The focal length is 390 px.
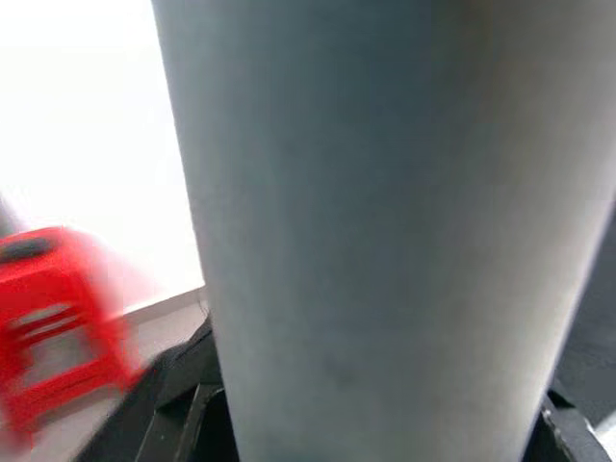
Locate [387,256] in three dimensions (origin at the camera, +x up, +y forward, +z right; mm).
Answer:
(-3, 43, 9)

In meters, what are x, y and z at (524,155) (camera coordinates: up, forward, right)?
(0.007, 0.039, 0.022)

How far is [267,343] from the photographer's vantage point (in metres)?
0.054

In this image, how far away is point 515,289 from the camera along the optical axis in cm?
4.5

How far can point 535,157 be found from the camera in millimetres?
39

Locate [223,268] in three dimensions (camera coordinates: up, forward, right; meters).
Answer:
(-0.006, 0.054, -0.011)

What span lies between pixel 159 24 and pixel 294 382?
50 mm

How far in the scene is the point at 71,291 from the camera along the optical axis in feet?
2.823

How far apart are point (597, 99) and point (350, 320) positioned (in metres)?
0.035

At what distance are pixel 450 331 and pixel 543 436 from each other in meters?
0.034

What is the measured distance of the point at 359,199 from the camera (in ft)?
0.134

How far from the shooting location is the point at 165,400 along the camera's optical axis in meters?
0.063

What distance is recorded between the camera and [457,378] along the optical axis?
5.0 cm

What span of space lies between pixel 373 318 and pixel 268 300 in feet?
0.045

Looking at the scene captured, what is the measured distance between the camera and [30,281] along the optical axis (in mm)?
829

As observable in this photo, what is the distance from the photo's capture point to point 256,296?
0.051 metres
